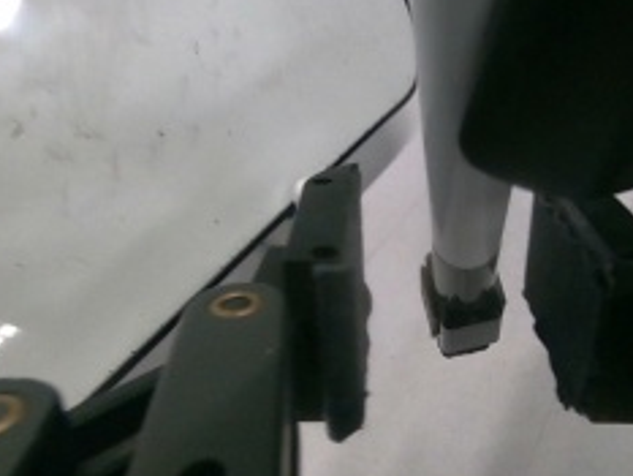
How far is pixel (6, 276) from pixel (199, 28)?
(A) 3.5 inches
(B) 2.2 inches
A
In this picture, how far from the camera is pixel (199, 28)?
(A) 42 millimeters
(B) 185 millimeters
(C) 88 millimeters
B
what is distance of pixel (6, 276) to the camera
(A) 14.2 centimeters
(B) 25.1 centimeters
A
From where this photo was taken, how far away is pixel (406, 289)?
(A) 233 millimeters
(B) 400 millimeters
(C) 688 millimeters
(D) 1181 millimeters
A
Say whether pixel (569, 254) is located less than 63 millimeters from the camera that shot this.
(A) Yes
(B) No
B
